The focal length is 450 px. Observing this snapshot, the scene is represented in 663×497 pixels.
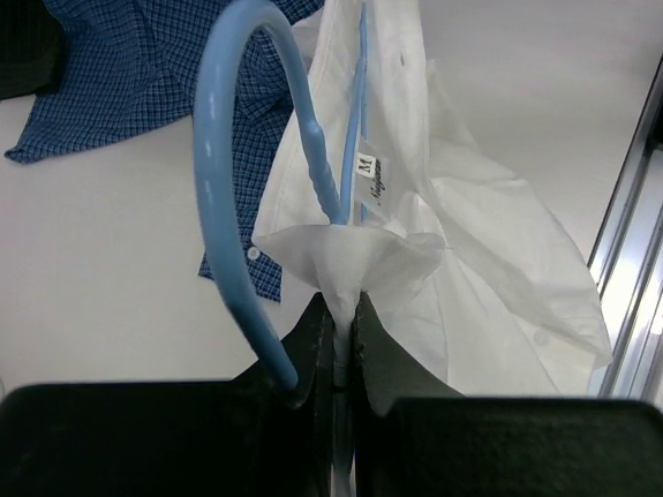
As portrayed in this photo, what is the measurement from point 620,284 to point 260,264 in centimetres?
32.9

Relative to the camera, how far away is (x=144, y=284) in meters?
0.468

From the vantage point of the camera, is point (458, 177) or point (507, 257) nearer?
point (507, 257)

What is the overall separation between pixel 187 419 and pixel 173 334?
1.459ft

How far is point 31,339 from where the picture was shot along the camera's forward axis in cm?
47.1

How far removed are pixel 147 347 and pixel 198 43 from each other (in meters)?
0.323

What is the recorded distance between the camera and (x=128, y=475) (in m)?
0.031

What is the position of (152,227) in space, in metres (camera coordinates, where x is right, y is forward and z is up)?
(-0.192, 0.486, 0.022)

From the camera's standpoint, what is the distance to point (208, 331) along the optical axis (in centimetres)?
44.2

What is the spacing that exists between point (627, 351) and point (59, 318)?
1.793 feet

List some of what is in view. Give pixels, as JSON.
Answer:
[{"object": "hook", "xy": [223, 165]}]

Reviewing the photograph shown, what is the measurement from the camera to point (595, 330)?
356 millimetres

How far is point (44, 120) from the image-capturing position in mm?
548

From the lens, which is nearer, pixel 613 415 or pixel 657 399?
pixel 613 415

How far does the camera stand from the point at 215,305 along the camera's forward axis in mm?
449

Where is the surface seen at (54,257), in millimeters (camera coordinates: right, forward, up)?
(-304, 495, -10)

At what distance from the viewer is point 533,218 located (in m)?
0.382

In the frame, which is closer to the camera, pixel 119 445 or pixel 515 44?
pixel 119 445
